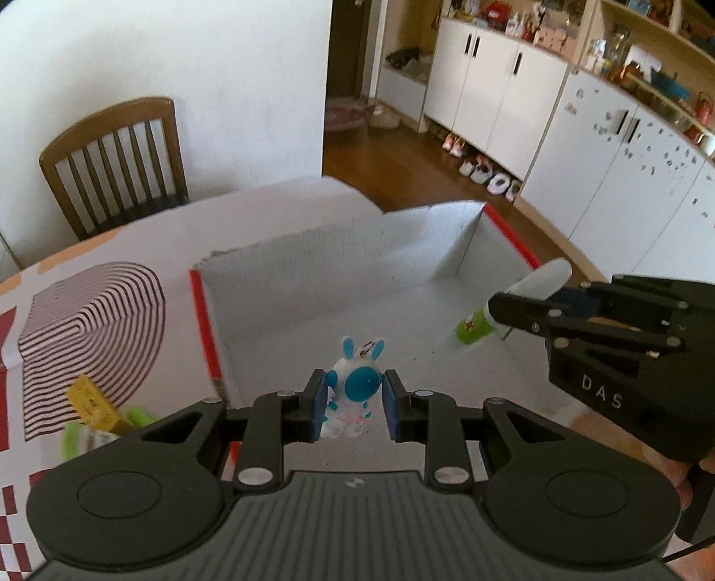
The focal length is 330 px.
Depth of point x=142, y=265 from the viewer? (Unit: cm) Digits only.
Answer:
34.5
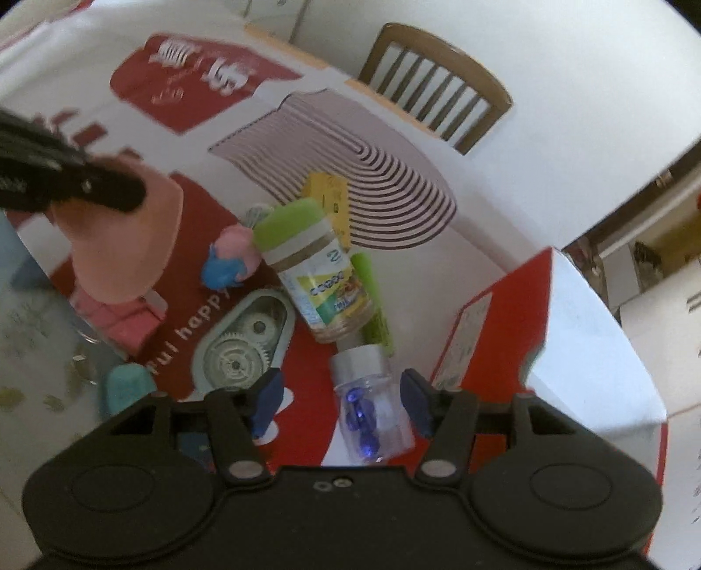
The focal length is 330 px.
Depth of point x=455, y=359 from the viewer? (Unit: cm) Digits only.
Answer:
22.5
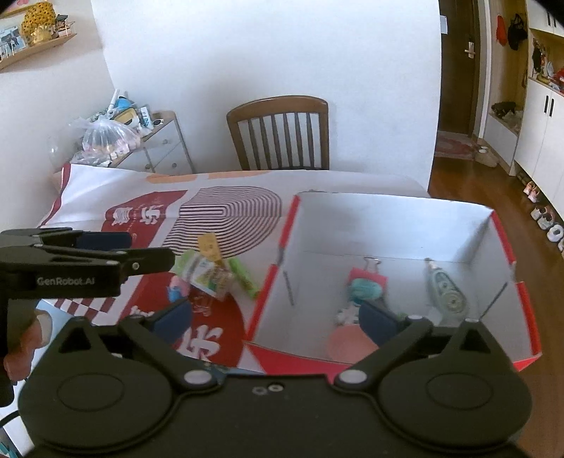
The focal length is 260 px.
Depth of point x=284, y=252 from the viewer? (Unit: cm) Digits only.
Answer:
27.7
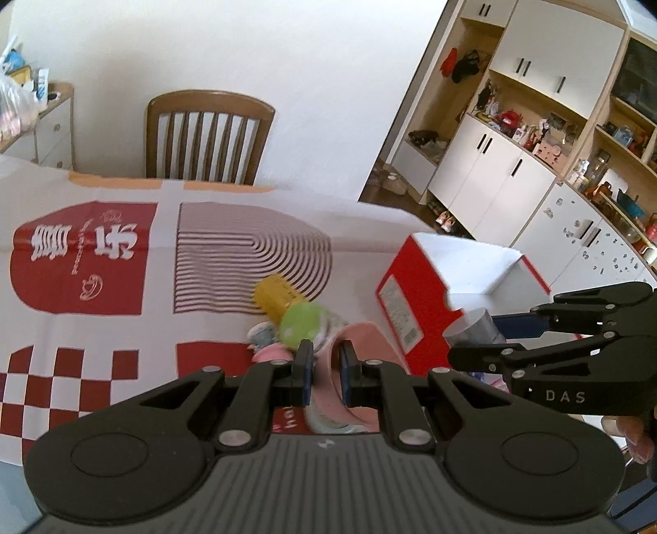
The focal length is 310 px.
Depth of point x=563, y=150 from the viewer? (Unit: cm) Digits only.
Answer:
153.3
